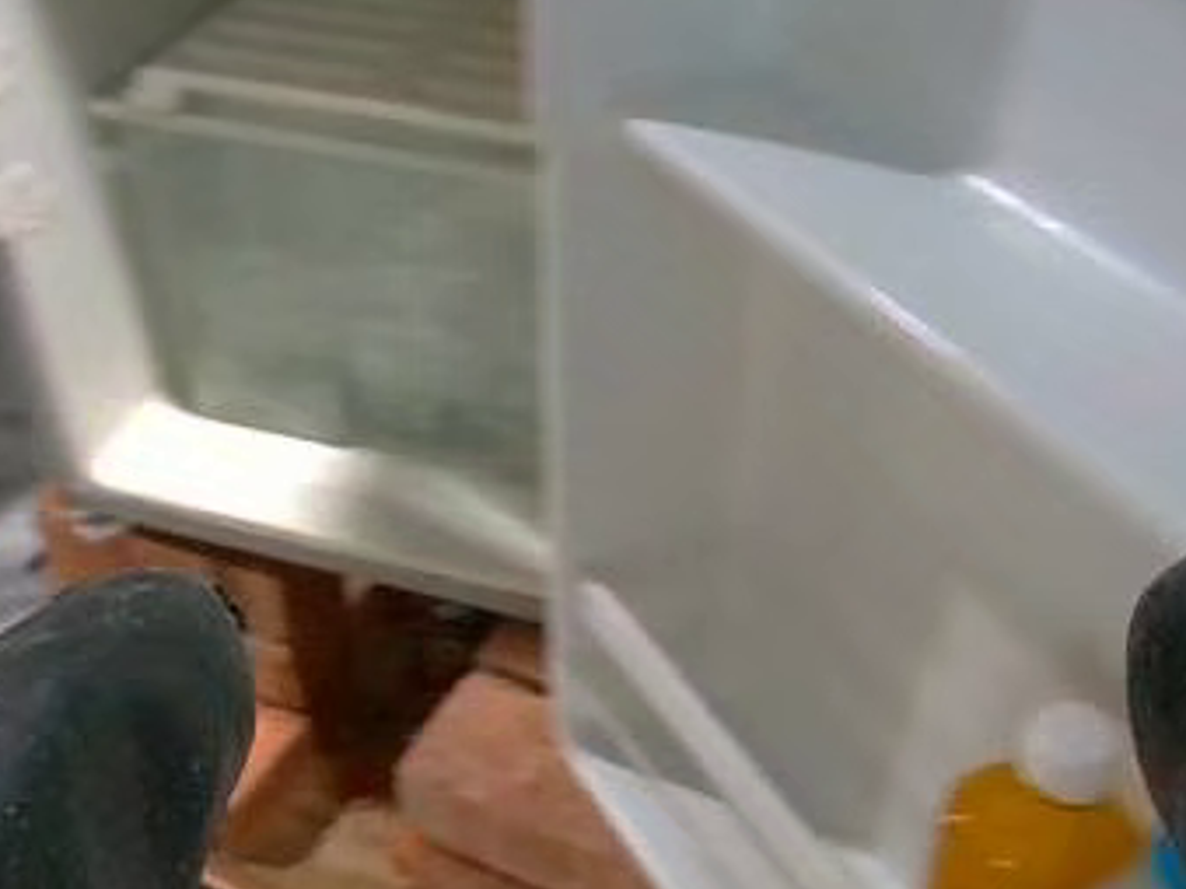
**Question:** Camera-to-white cap @ (1068, 743) range? Give it in cm. No need to be exact.
**Answer:** About 43 centimetres.

**Question:** Would the white cap @ (1068, 743) go between two walls 1.4 centimetres apart? Reply YES or NO.
**Answer:** NO.

**Question:** Estimate how far from the lens the orange juice bottle @ (1037, 831) is. Give it in cm. No need to be exact.
**Answer:** About 44 centimetres.

